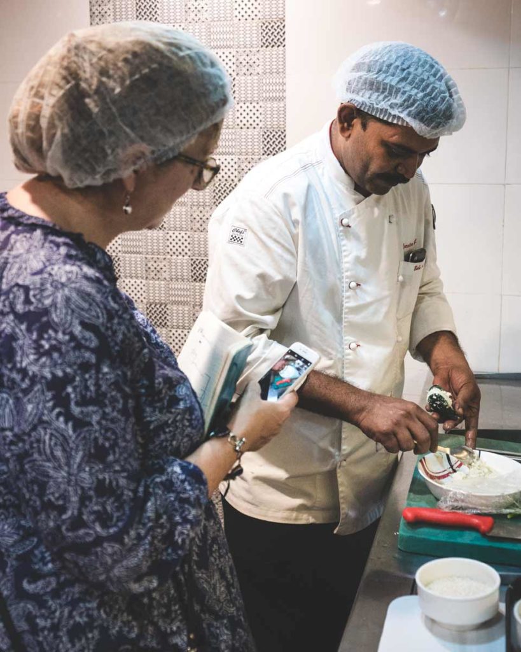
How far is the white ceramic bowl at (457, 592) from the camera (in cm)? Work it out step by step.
Endpoints: (416, 591), (499, 591)
Real size ≈ 11.2 cm
Size in the image = 499 - 416 = 83 px
Focal length ≈ 700 px
Distance from the camera = focal length × real size / size in the image = 700 × 11.2 / 83 = 94.5 cm
